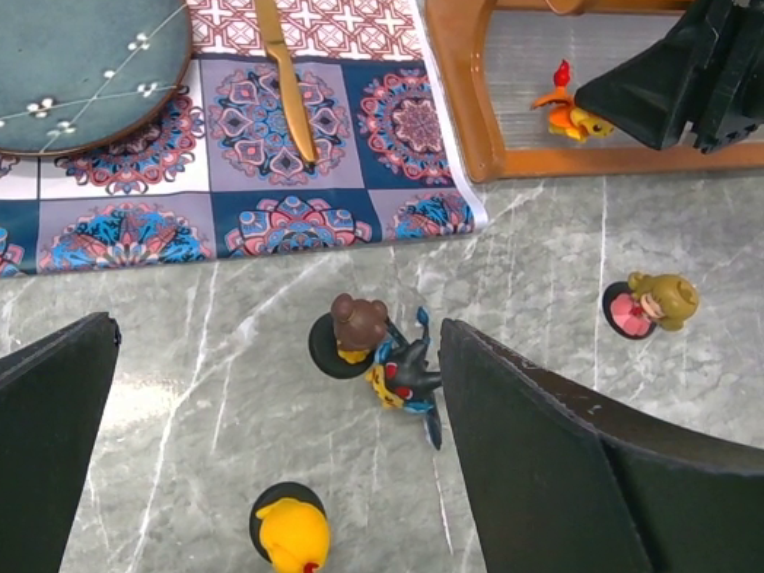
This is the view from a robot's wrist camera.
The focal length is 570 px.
Prompt: what's the forward distance to the orange creature at pixel [569, 120] from the fingertips along the gripper's axis
Reply in plain English.
Response: Counting only the direction the gripper points, the orange creature at pixel [569, 120] is ahead of the jaw tips by 274 millimeters.

Prompt: what's the forward distance to the glossy glazed teal plate at pixel [31, 35] from the fingertips along the gripper's axis
Reply in plain English.
Response: Counting only the direction the gripper points, the glossy glazed teal plate at pixel [31, 35] is ahead of the jaw tips by 309 millimeters.

Prompt: Side of the glossy glazed teal plate at pixel [31, 35] with respect to the end effector: left or right? Reply in plain English.
Response: Horizontally, the glossy glazed teal plate at pixel [31, 35] is offset from the gripper to the left.

Prompt: Do you need to move left to be aligned with the orange creature at pixel [569, 120]? True or false?
Response: False

